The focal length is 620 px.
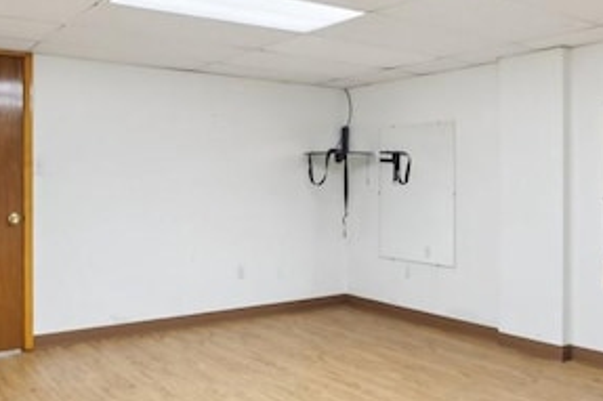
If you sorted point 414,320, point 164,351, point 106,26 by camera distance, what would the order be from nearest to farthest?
point 106,26
point 164,351
point 414,320

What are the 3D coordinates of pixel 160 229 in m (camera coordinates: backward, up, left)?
(-5.73, -0.26, 1.25)

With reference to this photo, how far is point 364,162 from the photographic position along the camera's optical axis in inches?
263

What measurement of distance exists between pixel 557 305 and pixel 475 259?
974mm

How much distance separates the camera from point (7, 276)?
5062 mm

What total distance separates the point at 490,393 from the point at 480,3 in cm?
243

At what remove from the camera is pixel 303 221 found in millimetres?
6598

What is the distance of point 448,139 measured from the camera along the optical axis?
569 cm

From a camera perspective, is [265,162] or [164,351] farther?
[265,162]

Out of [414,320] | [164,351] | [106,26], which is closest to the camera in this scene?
[106,26]

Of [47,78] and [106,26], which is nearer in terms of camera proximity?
[106,26]

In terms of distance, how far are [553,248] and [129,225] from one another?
355 cm

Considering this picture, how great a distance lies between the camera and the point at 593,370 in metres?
4.37

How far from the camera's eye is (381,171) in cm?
647

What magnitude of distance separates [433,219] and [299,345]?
1.75 meters

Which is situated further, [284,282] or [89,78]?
[284,282]

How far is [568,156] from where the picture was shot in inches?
181

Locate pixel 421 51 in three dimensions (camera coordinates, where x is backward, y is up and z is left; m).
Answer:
(-4.80, 1.17, -0.95)

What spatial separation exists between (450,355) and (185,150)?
2.98 meters

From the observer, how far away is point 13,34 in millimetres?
4430

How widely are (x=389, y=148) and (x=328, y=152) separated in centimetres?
63

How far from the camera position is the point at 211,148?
5.99 metres

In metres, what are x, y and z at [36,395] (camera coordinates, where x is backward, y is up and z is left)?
(-4.12, -1.24, 1.66)
